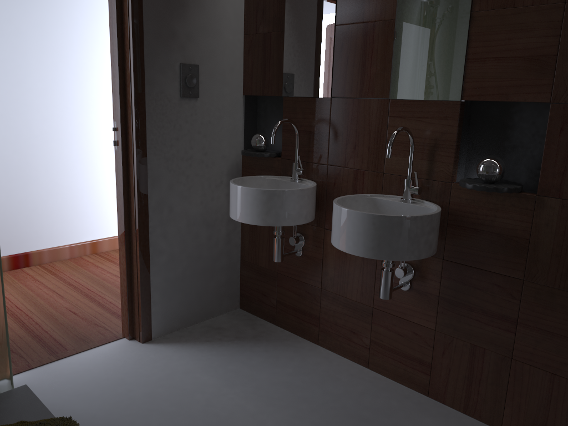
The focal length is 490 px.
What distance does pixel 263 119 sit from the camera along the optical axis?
281cm

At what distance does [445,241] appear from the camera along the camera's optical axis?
6.58 ft

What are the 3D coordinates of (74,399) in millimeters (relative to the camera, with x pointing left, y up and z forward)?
(881, -780, 2063)

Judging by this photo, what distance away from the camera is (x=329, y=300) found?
2.49 meters

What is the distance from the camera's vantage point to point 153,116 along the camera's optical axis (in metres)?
2.36

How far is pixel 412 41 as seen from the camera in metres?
1.98

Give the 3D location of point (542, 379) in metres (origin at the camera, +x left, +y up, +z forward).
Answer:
(-0.95, -0.61, 1.81)

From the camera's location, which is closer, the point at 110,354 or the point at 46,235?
the point at 110,354

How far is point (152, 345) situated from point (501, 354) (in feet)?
5.41

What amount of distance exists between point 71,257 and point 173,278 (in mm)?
1592

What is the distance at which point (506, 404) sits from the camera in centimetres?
192

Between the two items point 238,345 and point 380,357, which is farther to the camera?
point 238,345

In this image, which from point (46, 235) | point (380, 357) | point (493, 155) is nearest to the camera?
point (493, 155)

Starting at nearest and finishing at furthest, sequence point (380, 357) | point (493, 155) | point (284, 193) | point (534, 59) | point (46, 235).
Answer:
point (534, 59) < point (493, 155) < point (284, 193) < point (380, 357) < point (46, 235)

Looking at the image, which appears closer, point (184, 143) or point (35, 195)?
point (184, 143)

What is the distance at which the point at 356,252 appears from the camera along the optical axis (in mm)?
1808

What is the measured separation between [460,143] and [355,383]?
1.16 metres

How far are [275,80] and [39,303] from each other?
6.38 feet

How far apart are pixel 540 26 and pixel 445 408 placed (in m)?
1.53

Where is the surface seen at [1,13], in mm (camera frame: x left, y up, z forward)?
(1838, 1297, 3198)

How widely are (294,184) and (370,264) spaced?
1.76 ft

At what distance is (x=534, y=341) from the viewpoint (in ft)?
5.94

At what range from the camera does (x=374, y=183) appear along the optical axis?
2.21 metres
